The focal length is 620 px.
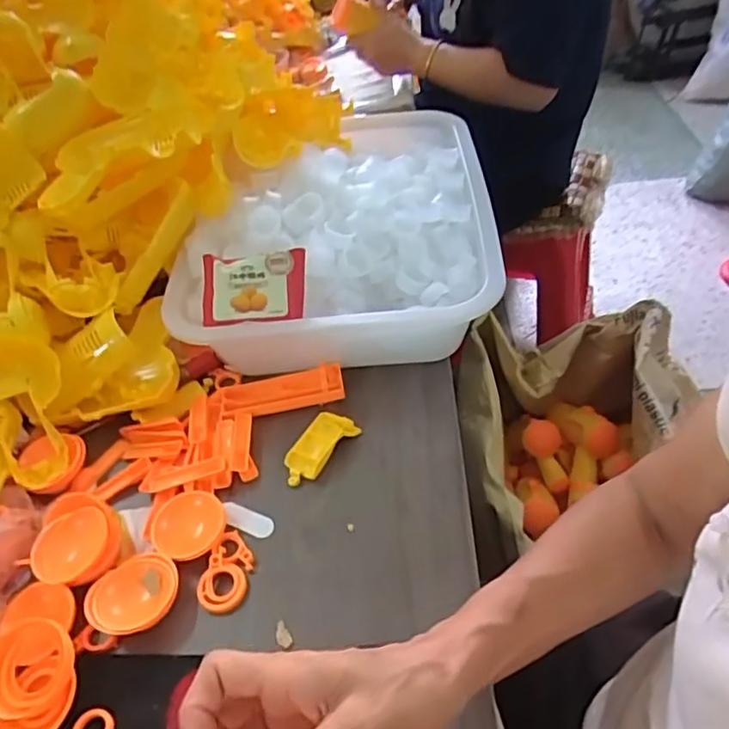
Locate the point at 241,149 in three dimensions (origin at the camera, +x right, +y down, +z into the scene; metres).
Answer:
(-0.125, -0.218, 0.622)

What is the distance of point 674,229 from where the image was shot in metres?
1.984

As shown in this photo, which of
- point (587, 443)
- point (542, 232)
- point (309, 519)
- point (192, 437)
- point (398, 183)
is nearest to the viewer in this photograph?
point (309, 519)

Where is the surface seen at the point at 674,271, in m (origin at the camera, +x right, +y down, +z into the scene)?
(0.915, -0.276, 1.818)

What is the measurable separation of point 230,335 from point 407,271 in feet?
0.551

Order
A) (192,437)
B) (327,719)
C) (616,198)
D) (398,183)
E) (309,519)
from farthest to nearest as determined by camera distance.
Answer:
(616,198) → (398,183) → (192,437) → (309,519) → (327,719)

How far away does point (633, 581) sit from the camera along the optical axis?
388 mm

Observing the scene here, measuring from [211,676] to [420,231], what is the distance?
41.8 centimetres

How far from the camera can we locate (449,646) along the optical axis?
0.305m

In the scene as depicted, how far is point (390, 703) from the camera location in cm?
27.4

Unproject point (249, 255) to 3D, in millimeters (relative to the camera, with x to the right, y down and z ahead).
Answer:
(-97, -92, 521)

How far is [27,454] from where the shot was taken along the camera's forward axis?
0.529m

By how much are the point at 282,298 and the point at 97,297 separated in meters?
0.175

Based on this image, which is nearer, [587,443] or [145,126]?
[145,126]

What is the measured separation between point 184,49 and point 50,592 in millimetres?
556

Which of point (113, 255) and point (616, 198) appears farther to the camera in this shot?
point (616, 198)

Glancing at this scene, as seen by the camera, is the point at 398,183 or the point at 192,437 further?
the point at 398,183

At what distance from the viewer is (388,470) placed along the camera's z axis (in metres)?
0.491

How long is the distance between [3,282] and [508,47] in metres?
0.734

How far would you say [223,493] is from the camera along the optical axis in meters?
0.499

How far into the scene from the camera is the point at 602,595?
1.238ft

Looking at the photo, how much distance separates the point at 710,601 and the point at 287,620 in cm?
26.3

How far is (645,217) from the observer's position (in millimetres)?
2076
